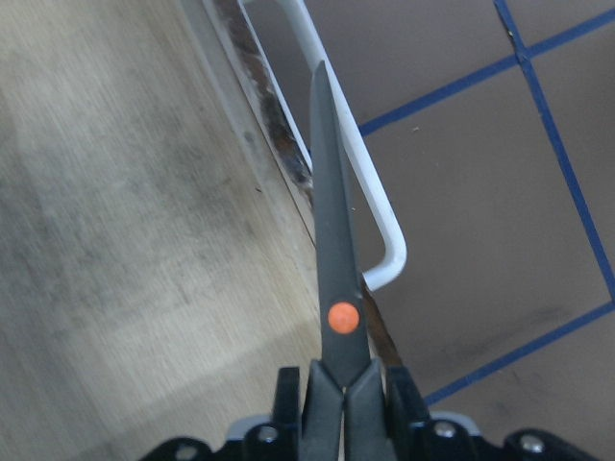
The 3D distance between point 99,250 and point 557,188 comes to 37.6cm.
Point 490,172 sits 39.3cm from the camera.
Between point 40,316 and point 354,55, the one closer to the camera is point 40,316.
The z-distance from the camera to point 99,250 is 24.4cm.
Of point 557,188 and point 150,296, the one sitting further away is point 557,188.
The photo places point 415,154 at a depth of 38.4cm.
